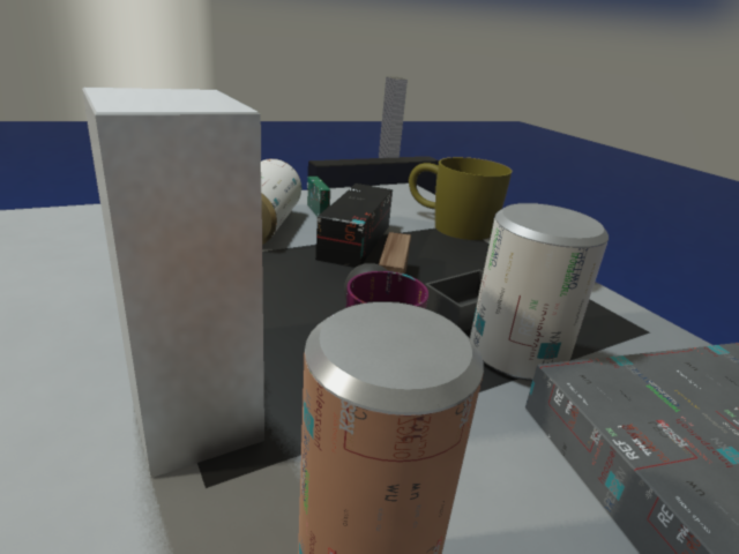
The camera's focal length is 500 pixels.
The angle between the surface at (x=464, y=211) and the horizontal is 85 degrees.
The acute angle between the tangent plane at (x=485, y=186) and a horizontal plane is 89 degrees.
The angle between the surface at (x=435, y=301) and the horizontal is 90 degrees.
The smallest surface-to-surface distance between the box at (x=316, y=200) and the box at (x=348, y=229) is 1.0in.
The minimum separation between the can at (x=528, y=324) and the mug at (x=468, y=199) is 7.4in.
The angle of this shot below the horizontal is 26 degrees.
